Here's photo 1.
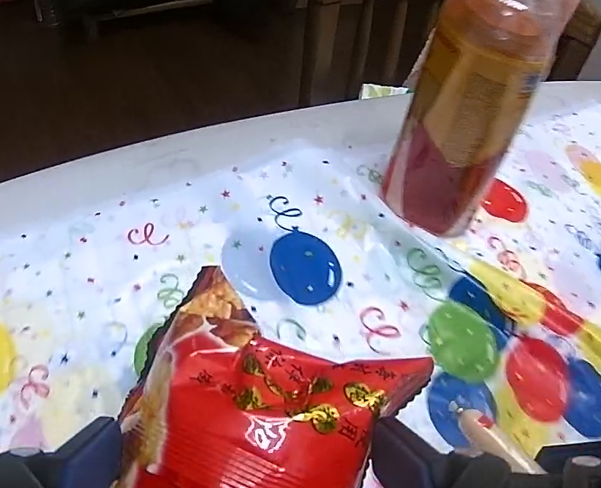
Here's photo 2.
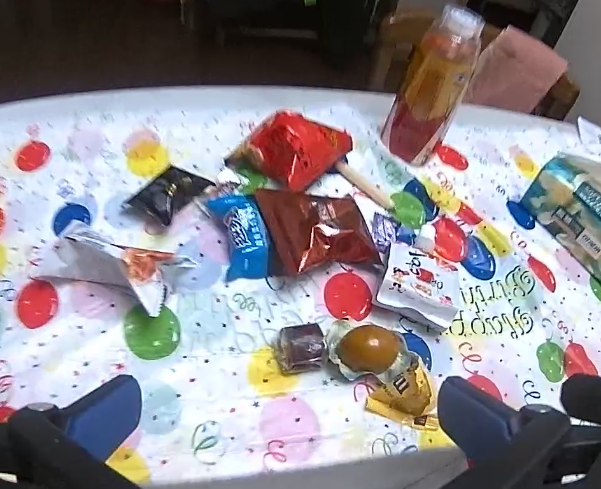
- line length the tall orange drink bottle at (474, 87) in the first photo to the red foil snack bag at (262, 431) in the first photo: 211 millimetres
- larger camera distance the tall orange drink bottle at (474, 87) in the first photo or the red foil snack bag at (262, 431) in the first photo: the tall orange drink bottle
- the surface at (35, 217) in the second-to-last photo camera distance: 314 millimetres
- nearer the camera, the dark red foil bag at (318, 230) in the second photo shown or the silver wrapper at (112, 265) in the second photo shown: the silver wrapper
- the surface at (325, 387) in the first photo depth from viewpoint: 139 millimetres
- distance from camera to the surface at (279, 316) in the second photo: 379 millimetres
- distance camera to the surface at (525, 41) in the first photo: 245 millimetres
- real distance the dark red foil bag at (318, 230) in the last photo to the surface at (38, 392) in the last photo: 253 millimetres
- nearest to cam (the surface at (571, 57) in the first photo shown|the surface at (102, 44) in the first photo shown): the surface at (571, 57) in the first photo shown
